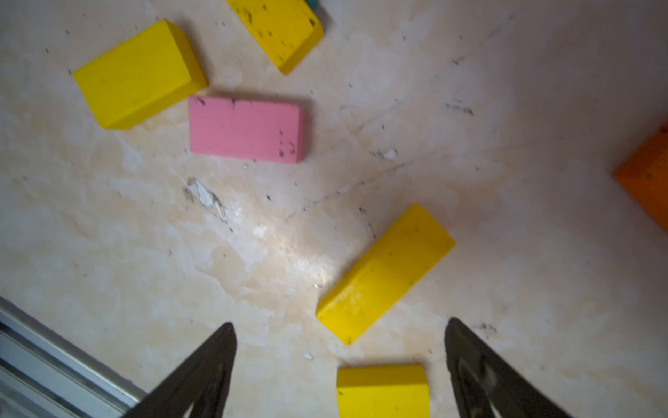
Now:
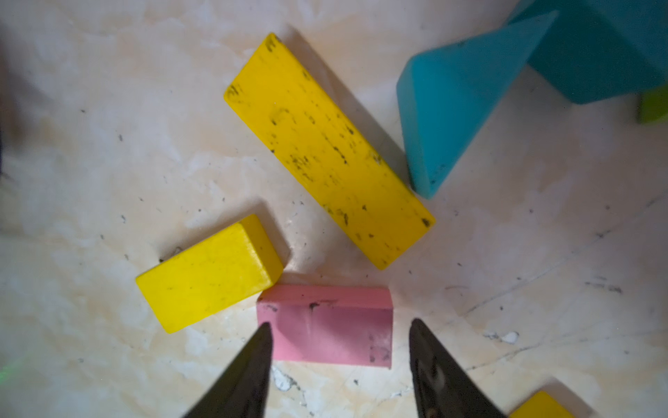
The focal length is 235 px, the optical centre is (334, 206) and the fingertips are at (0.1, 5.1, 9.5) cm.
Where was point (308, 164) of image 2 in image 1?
out of view
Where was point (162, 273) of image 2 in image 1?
[97, 67]
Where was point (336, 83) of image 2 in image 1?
out of view
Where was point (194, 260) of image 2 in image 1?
[125, 54]
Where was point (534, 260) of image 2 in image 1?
[407, 83]
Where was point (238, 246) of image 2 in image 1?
[163, 41]
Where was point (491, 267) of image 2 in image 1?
[374, 89]
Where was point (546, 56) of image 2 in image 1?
out of view
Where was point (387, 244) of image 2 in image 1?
[282, 41]
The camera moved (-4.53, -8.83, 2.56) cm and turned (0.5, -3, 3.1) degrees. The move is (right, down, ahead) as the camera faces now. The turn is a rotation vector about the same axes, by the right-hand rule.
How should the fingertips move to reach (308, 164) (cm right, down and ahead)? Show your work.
Match in image 1: out of view, so can't triangulate
Depth by eye ≈ 9.2 cm
Right of the camera = (x − centre x) × depth / focal length = (308 − 334) × 9.2 / 235 = -1.0 cm
Down from the camera = (y − centre y) × depth / focal length = (164 − 206) × 9.2 / 235 = -1.6 cm
Offset = (right, down, depth) − fingertips = (-1.0, -1.6, 9.2) − (0.1, 5.1, 9.5) = (-1.1, -6.7, -0.3) cm
Between the fingers? no
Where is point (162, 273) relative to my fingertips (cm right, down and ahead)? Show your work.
Match in image 1: (97, 67)
Lens distortion: small
With the camera's turn undone = (97, 67) rotated by (-0.5, 3, -3.1) degrees = (115, 88)
Parallax in y = 88 − 273 = -185 px
Pixels from centre = 88 − 206 = -118 px
Depth = (focal length × move down − pixels from centre × move ahead) / parallax = (235 × (-8.83) − (-118) × 2.56) / (-185) = (-2075.05 − (-302.08)) / (-185) = -1772.97 / (-185) = 9.6 cm
Right of the camera ≈ -7.1 cm
Down from the camera ≈ 2.6 cm
Offset = (right, down, depth) − fingertips = (-7.1, 2.6, 9.6) − (0.1, 5.1, 9.5) = (-7.2, -2.5, 0.1) cm
Between the fingers? no
